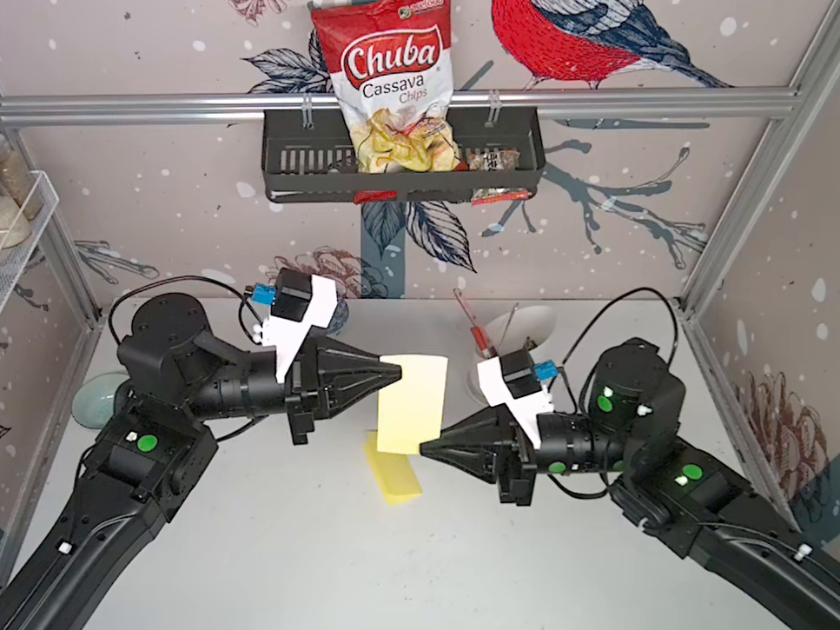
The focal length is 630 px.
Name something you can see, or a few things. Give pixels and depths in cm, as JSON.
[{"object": "black cap salt shaker", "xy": [1, 226], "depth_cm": 84.7}]
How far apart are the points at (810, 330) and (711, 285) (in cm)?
28.3
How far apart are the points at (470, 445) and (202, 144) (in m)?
0.71
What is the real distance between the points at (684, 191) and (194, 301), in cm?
97.5
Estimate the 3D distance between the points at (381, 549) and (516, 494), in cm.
39.9
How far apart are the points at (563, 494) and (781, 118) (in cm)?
73.3
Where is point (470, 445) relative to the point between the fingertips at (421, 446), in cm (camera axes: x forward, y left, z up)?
-3.0, -4.2, 0.5
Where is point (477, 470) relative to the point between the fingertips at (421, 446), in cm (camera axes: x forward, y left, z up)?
-0.4, -5.4, -2.3
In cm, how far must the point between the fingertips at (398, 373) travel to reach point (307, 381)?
9.1
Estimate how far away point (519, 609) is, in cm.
88.6
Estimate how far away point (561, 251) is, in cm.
122.6
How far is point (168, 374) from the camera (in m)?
0.48
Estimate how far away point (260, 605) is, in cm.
89.8
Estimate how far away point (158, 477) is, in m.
0.49
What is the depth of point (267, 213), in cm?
114.1
